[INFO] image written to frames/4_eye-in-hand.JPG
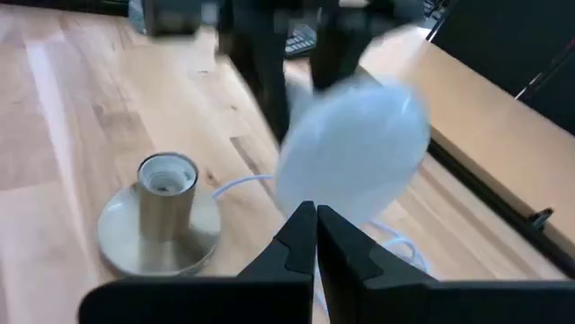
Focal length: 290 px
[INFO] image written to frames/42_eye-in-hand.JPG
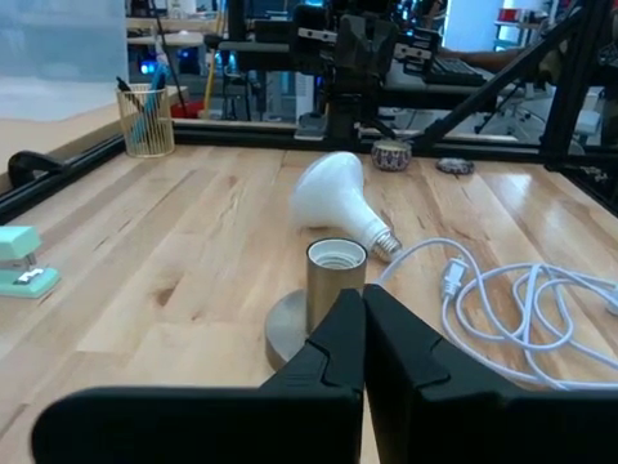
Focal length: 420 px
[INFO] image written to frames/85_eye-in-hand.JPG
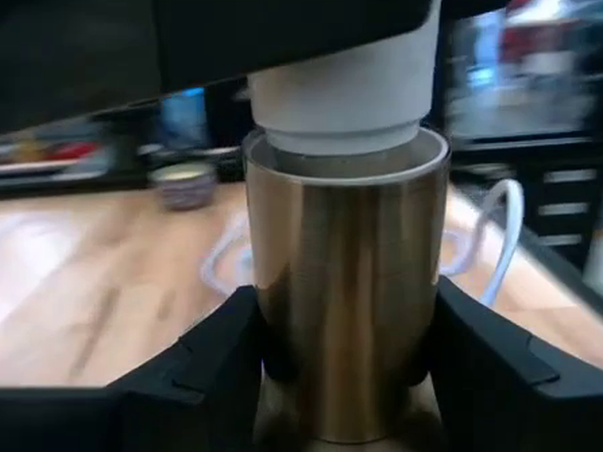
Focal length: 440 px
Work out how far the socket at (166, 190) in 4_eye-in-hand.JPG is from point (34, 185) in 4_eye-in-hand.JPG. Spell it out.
Five inches.
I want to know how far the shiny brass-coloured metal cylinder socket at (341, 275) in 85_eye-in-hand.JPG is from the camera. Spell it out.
Three inches.
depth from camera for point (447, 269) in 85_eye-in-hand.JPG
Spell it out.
Twelve inches.
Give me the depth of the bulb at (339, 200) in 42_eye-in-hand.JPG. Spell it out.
Seventeen inches.
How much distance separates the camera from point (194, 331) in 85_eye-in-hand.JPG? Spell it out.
Three inches.
